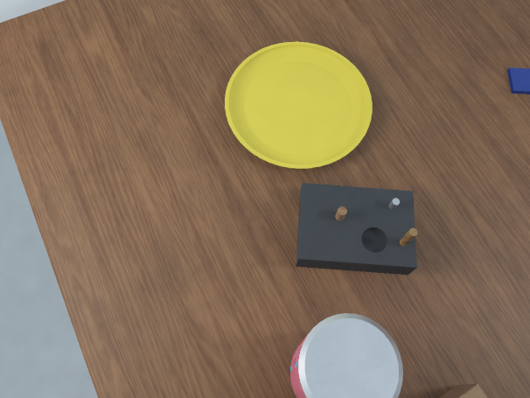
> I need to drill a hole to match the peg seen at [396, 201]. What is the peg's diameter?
0.007 m
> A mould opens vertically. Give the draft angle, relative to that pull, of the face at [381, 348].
90 degrees
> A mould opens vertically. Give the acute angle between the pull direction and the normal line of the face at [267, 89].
0 degrees
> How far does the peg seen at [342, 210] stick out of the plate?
0.016 m
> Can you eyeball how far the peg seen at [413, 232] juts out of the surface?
0.034 m
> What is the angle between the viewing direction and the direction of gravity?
21 degrees
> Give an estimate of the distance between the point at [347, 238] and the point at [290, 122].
0.150 m
